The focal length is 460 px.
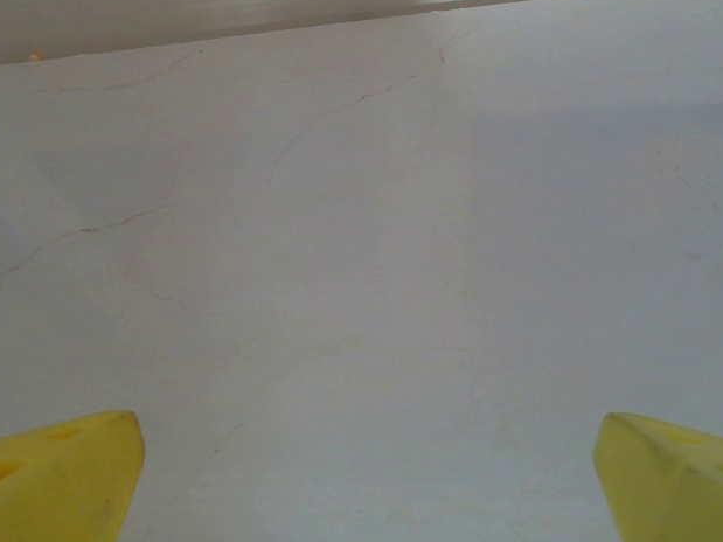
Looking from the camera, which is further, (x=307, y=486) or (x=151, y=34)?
(x=151, y=34)

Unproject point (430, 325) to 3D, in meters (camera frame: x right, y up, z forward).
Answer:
(0.028, -0.022, 0.186)

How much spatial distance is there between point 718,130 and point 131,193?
0.323 m

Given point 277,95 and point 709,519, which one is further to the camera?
point 277,95

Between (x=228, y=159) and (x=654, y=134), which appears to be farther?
(x=228, y=159)

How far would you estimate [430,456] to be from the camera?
6.06 inches

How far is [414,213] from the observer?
8.94 inches

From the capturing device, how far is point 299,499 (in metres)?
0.152

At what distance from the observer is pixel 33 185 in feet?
0.962

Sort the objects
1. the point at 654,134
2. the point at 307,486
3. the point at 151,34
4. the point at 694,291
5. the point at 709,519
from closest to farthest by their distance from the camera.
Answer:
the point at 709,519 → the point at 307,486 → the point at 694,291 → the point at 654,134 → the point at 151,34

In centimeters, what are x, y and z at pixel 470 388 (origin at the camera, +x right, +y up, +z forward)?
(4.0, -4.3, 16.7)

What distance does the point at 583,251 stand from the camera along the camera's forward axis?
0.648ft

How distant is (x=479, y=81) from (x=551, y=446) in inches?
9.03

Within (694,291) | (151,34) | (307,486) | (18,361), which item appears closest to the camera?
(307,486)

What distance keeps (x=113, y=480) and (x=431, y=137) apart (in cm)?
22.9

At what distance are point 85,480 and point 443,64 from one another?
310 mm

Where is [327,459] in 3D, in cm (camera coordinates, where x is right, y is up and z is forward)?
(-1.2, -6.5, 15.8)

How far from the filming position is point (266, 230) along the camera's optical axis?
235 mm

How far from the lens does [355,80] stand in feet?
1.036

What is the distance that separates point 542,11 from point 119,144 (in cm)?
31.9

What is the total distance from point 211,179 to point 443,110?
0.144 meters

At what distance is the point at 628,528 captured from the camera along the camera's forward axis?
0.083 meters

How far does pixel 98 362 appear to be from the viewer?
0.652 feet
